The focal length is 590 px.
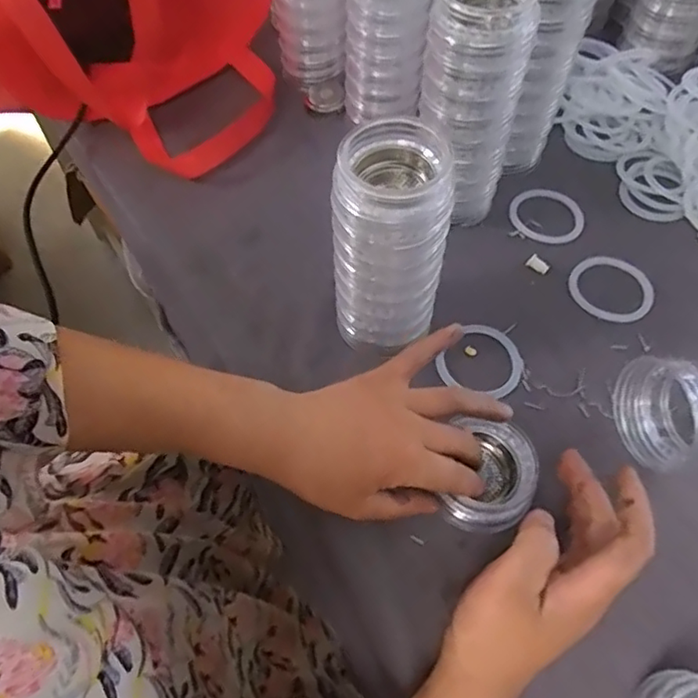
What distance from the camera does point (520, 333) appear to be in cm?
44.8

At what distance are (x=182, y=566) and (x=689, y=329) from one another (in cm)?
44.9

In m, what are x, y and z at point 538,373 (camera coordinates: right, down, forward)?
(0.132, 0.015, 0.433)

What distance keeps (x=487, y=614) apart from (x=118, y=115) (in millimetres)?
559

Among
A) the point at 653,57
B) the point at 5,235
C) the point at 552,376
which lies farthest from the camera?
the point at 5,235

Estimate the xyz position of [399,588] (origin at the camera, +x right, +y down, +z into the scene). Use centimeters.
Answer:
(2.8, 14.0, 36.8)

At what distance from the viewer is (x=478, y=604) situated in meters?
0.304

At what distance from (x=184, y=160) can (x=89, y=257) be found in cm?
106.4

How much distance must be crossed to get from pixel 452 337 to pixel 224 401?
13.8cm

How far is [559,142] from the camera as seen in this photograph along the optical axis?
530mm

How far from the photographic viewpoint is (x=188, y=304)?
1.605 feet

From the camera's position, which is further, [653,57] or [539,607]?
[653,57]

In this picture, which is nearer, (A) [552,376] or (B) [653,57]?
(A) [552,376]

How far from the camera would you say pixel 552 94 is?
0.462 metres

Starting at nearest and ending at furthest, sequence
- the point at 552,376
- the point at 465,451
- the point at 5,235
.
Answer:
the point at 465,451 → the point at 552,376 → the point at 5,235

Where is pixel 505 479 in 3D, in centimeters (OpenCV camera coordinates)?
(9.4, 7.9, 38.3)

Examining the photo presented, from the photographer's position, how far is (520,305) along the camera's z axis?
45.8 cm

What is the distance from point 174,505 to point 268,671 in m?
0.173

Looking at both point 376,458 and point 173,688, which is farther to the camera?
point 173,688

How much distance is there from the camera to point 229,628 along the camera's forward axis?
0.505m

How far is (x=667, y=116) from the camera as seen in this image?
52.6 centimetres

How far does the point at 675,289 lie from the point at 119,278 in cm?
130.0

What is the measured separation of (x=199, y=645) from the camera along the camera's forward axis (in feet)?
1.476
